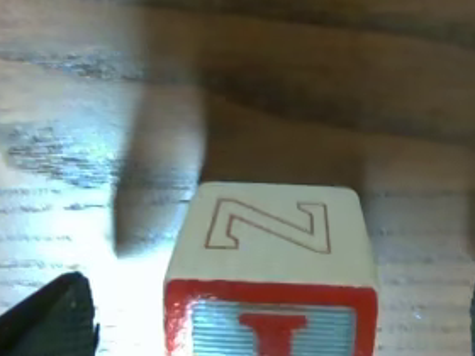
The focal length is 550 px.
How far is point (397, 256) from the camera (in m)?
0.106
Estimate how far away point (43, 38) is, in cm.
9.5
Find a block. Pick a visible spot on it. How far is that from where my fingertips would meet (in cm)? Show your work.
Where the fingertips would meet: pixel (273, 315), depth ≈ 9.5 cm
Block: pixel (270, 287), depth ≈ 7.4 cm
Forward = object depth − fingertip depth = 7.4 − 9.5 = -2.1 cm
Right of the fingertips ≈ 0.0 cm
Down from the fingertips ≈ -1.1 cm
Straight-line distance = √(forward² + right² + down²) = √((-2.1)² + 0.0² + (-1.1)²) = 2.4 cm
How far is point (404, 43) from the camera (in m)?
0.093
